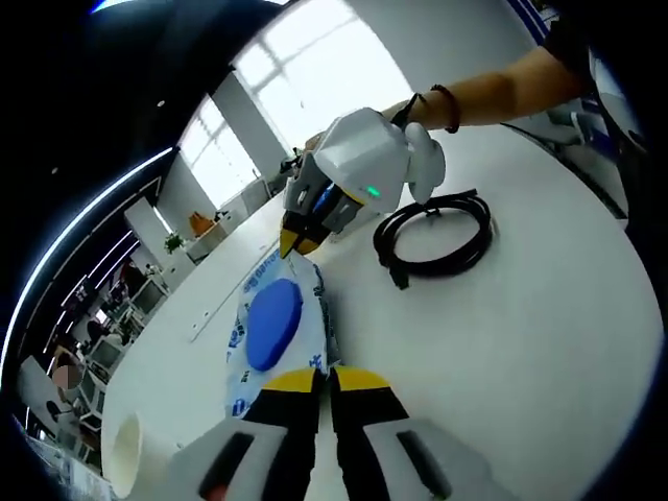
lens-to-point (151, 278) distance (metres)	1.9
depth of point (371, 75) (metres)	1.5
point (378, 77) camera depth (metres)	1.5
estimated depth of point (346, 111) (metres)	1.9
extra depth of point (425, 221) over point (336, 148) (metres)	0.1
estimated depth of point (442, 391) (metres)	0.1
